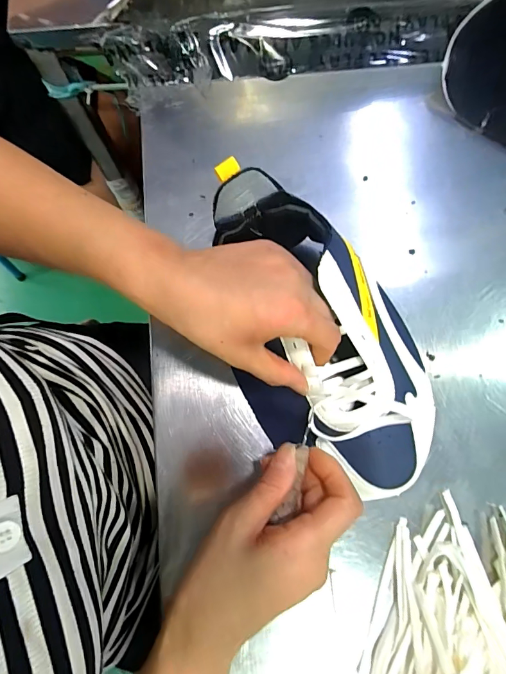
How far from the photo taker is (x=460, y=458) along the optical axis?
313mm

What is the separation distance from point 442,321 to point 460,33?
258 millimetres

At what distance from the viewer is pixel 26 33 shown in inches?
15.35

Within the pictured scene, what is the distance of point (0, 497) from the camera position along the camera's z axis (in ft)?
0.517

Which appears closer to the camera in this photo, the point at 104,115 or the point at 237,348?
the point at 237,348

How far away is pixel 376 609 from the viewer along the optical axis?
287 millimetres

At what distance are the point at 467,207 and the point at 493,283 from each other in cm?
7.8

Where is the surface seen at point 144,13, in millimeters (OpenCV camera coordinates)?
(-105, -316, 375)

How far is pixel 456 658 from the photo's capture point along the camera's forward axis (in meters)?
0.263

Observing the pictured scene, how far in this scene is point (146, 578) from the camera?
1.151 feet

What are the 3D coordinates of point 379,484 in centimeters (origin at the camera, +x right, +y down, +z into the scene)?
(9.0, 10.5, 27.5)

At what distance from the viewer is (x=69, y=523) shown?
7.29 inches

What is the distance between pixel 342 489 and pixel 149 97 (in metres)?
0.395

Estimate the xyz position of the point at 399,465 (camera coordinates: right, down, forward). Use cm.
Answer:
(10.4, 9.2, 27.4)

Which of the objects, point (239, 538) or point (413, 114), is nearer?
point (239, 538)

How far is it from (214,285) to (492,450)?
0.876 feet

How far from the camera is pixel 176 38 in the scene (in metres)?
0.389

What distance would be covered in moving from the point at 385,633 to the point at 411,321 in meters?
0.239

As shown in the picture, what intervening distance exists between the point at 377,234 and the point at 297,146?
0.384ft

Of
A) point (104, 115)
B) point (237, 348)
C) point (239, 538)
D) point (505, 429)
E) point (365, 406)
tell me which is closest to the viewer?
point (239, 538)

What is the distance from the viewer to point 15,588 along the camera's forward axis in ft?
0.496

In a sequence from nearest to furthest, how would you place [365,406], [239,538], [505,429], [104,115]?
1. [239,538]
2. [365,406]
3. [505,429]
4. [104,115]

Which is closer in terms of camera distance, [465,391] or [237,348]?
[237,348]
